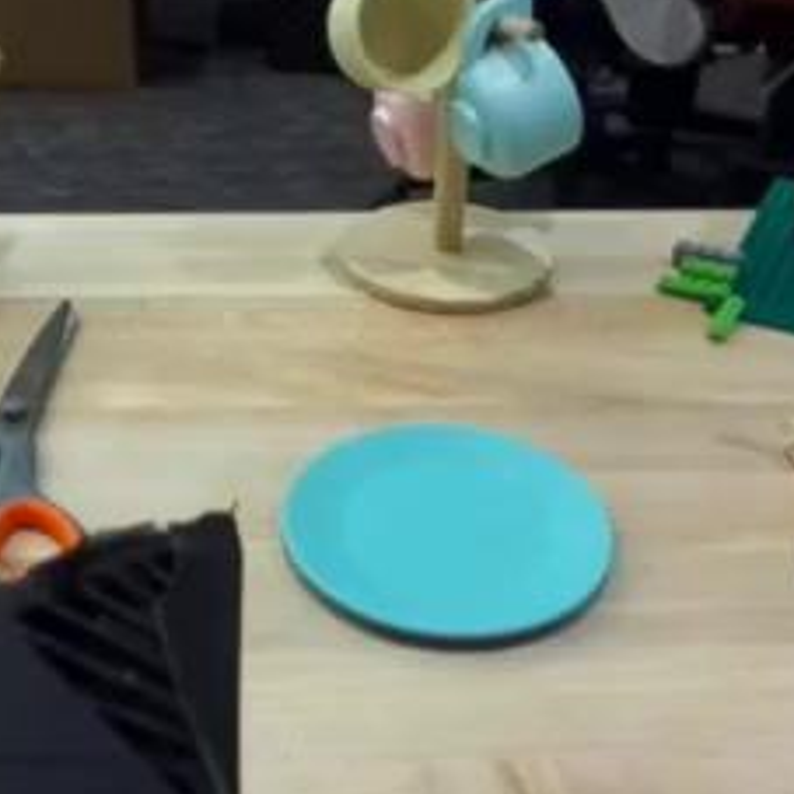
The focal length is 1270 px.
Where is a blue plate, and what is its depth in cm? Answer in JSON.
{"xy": [449, 543], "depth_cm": 44.5}
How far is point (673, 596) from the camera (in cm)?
42.8
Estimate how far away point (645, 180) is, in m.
2.54
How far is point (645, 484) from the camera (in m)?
0.48
